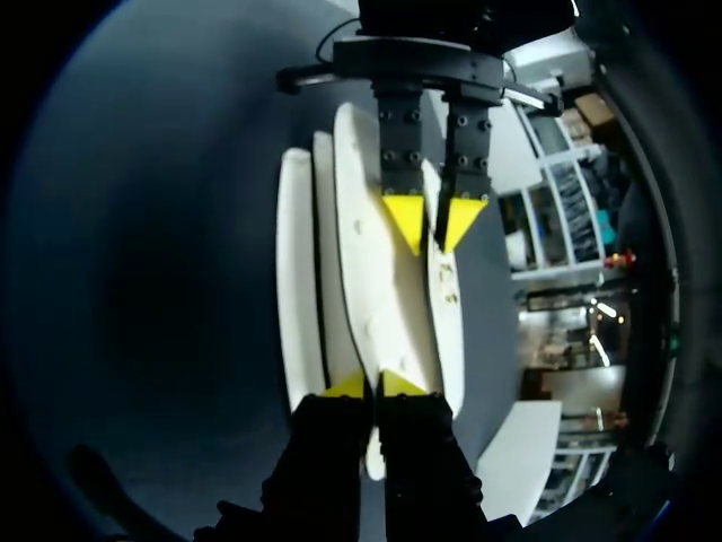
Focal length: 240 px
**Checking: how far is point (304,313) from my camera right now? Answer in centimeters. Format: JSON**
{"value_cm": 13.8}

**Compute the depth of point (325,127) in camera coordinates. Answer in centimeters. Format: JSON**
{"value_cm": 17.6}

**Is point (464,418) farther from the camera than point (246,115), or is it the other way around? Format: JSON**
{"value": "point (464,418)"}

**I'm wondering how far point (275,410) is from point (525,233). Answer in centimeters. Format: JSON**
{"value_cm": 295.0}

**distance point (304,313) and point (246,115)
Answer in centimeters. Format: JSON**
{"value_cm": 14.7}

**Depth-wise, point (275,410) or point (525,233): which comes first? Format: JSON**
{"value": "point (275,410)"}

